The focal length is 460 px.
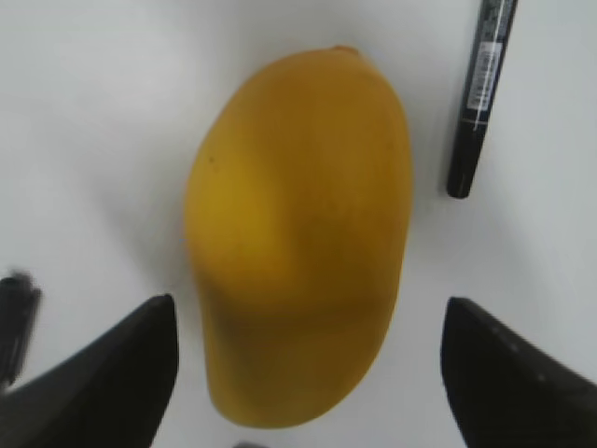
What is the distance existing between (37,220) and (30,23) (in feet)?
0.205

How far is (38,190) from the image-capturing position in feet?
0.501

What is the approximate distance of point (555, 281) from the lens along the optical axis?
7.56 inches

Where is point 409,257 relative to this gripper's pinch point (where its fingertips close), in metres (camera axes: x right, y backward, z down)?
(0.040, -0.059, -0.016)

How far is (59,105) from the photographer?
14.5 centimetres

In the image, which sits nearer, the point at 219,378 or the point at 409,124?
the point at 219,378

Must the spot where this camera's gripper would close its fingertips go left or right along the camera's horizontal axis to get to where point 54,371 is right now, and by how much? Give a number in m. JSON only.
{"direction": "left", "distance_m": 0.047}

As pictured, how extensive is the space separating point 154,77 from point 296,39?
0.046 meters

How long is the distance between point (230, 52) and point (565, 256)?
153mm

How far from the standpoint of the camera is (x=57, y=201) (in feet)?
0.507

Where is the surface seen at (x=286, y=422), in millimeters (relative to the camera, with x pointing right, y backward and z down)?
(-4, -141, 65)

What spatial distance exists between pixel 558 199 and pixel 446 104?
62 millimetres

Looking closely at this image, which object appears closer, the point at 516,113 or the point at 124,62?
the point at 124,62

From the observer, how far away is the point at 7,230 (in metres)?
0.156

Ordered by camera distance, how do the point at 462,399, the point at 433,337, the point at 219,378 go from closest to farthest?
the point at 462,399
the point at 219,378
the point at 433,337

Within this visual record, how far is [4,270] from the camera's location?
0.160 metres

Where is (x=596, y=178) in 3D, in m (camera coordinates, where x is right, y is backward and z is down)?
(0.115, -0.178, -0.011)

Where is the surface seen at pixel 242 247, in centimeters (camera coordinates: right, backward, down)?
(-1.4, -11.1, 1.0)

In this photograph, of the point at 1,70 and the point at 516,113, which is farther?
the point at 516,113

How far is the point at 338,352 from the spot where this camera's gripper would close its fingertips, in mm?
11

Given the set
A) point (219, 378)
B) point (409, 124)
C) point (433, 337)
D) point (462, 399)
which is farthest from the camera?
point (433, 337)

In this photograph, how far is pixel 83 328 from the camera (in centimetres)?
17.1

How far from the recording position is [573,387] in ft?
0.253

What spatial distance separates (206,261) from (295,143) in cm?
3.9

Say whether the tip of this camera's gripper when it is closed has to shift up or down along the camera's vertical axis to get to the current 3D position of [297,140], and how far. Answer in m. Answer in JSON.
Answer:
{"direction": "up", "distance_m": 0.051}

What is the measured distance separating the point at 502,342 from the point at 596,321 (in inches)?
5.62

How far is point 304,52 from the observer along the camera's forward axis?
137mm
